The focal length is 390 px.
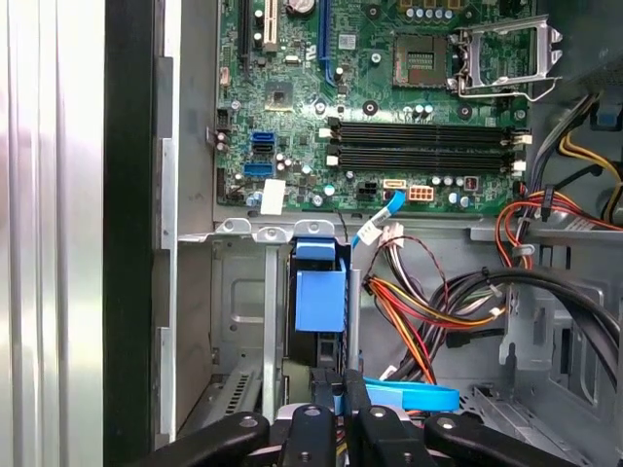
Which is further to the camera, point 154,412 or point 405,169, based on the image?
point 405,169

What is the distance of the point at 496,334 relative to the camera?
0.314 metres

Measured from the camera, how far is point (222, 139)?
0.962ft

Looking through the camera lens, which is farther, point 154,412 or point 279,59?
point 279,59

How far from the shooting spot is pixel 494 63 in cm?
30.4

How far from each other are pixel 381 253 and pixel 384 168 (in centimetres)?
6.8

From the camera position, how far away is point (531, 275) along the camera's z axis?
0.825 feet

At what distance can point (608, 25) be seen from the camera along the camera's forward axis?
0.772ft

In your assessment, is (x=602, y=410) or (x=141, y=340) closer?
(x=141, y=340)

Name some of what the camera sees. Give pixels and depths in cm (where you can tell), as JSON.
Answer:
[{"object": "loose cables", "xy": [428, 311]}, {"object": "blue ribbon cable", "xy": [409, 397]}, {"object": "disk", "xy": [319, 298], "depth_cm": 16.7}]

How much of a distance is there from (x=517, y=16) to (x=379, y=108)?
0.432 ft

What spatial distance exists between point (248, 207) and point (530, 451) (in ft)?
0.830

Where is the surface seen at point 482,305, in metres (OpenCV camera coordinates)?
(0.135, 0.053, 0.303)

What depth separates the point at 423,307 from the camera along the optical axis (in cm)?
25.0

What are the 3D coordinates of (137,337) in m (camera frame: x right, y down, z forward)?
(-0.069, 0.039, 0.151)

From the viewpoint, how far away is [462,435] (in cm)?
10.0

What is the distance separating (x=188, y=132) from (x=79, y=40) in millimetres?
104

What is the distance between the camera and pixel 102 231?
149mm
